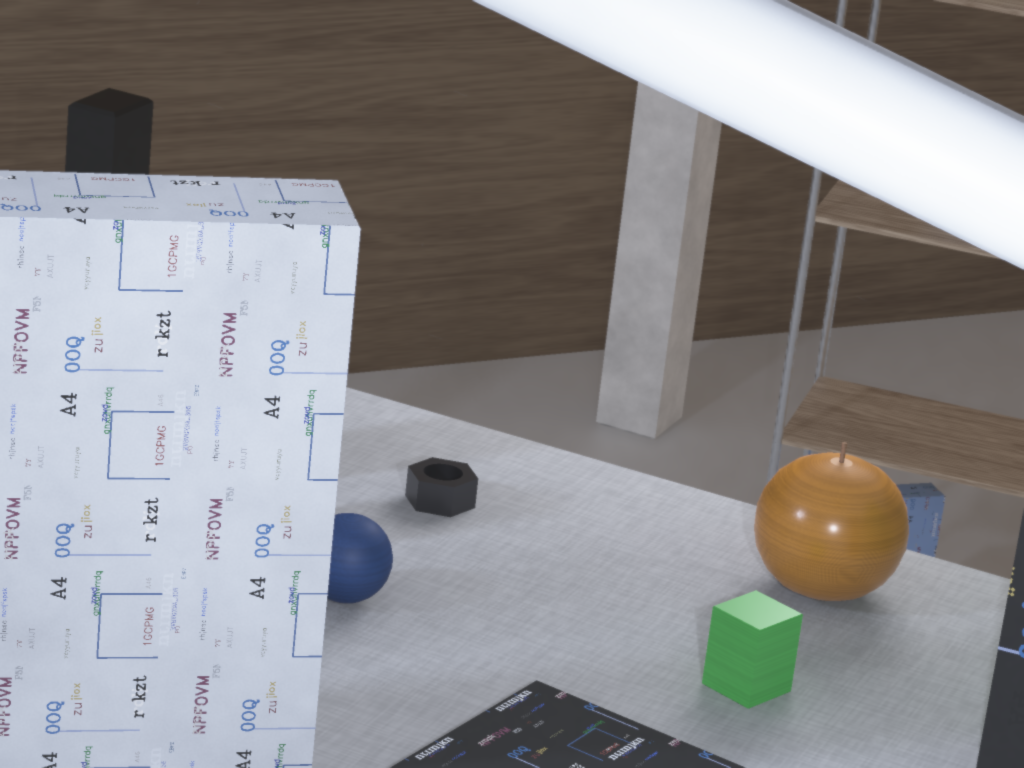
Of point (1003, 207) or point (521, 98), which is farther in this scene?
point (521, 98)

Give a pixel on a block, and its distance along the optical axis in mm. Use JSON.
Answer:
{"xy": [752, 649], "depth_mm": 1407}

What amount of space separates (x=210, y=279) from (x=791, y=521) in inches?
15.74

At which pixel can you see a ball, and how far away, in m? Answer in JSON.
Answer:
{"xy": [358, 559], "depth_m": 1.450}

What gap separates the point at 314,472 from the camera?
124.8 cm

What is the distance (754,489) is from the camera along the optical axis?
388.2cm

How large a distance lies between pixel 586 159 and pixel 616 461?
0.452 metres

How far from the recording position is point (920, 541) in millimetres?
3464

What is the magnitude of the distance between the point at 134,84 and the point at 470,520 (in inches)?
90.51

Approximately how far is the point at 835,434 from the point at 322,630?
7.075ft

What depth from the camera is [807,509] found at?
1.495 m

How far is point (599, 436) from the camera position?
3.986m

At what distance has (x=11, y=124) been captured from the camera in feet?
12.254

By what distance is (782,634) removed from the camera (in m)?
1.416

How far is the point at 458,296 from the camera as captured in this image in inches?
162.36

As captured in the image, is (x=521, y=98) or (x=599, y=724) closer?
(x=599, y=724)

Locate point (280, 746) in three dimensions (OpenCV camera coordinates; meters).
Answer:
(-0.097, 0.151, 1.295)

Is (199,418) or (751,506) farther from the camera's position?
(751,506)

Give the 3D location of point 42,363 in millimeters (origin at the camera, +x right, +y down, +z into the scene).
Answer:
(-182, -8, 1205)
